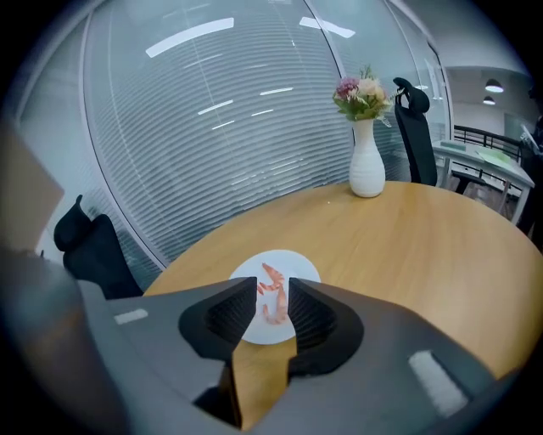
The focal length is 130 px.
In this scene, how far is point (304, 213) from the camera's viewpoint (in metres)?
0.341

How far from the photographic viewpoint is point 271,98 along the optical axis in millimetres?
352

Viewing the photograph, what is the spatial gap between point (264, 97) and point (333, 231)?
18.70 inches

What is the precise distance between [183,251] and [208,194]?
307 millimetres

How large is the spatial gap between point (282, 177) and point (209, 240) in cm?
34.6

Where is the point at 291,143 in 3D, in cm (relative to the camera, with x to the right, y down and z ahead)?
(6.8, -27.0, 43.8)

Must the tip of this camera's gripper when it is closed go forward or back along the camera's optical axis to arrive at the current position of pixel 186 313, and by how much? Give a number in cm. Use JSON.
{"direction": "back", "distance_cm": 6.6}

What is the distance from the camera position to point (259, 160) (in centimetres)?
44.0

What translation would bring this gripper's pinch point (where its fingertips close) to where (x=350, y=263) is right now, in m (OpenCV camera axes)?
(0.128, 0.022, 0.069)

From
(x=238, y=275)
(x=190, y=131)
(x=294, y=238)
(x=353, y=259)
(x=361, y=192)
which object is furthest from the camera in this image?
(x=190, y=131)

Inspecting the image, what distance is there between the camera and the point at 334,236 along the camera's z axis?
0.774ft

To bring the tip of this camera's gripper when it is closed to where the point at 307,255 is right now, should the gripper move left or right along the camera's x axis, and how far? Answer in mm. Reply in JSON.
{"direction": "right", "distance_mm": 69}

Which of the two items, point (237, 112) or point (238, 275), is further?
point (237, 112)

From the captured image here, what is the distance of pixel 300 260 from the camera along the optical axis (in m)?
0.202

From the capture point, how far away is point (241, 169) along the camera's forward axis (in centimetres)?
43.9

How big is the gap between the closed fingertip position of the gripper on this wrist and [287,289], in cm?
8.5

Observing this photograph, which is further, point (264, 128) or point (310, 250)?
point (264, 128)

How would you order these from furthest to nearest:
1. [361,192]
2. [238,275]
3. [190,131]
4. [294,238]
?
1. [190,131]
2. [361,192]
3. [294,238]
4. [238,275]

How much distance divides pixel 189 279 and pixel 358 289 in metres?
0.326

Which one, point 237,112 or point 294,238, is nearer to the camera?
point 294,238

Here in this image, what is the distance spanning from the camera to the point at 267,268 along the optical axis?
210mm

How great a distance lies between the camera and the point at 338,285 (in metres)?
0.154

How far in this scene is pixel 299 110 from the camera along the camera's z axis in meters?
0.390

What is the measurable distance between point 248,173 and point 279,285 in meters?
0.391

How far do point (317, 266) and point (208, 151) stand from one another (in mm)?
464

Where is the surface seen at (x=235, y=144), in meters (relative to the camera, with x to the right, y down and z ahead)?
(-0.130, -0.246, 0.397)

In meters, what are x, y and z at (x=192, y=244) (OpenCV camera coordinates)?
(-0.364, 0.128, 0.513)
